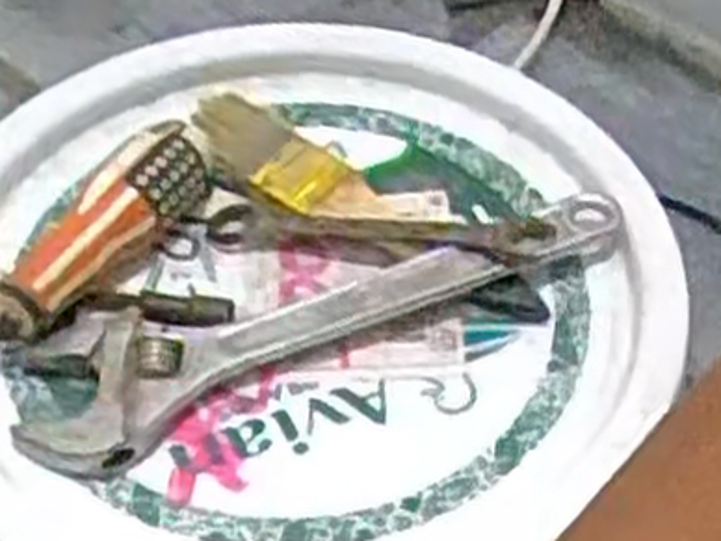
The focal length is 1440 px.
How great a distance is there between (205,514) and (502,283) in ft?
0.482

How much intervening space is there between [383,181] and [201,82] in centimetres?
9.6

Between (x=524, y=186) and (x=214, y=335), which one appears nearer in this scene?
(x=214, y=335)

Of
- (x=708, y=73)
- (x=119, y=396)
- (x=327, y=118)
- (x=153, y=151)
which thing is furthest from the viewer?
(x=708, y=73)

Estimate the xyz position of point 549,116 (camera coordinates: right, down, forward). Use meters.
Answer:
(0.081, -0.066, 0.614)

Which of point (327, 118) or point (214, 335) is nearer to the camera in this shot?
point (214, 335)

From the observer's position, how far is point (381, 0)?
1.190m

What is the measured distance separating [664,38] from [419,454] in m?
0.654

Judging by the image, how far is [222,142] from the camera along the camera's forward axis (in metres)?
0.609

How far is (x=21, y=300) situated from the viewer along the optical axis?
0.530m

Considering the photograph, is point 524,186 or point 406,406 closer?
point 406,406

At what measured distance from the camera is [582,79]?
1124 mm

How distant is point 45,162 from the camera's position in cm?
60.3

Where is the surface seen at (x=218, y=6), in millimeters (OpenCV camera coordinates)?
(-118, -221, 1224)

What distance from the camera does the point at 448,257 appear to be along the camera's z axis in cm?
56.1

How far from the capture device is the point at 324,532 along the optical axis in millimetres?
498

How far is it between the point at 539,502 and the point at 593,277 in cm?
10.9

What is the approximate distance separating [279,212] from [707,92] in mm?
589

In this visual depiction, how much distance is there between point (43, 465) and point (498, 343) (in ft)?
0.575

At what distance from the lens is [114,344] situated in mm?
542

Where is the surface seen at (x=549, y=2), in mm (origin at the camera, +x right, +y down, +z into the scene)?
(153, -217, 1162)

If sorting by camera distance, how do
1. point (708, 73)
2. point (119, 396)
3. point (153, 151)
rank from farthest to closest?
point (708, 73)
point (153, 151)
point (119, 396)

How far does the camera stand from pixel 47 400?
53.5 centimetres
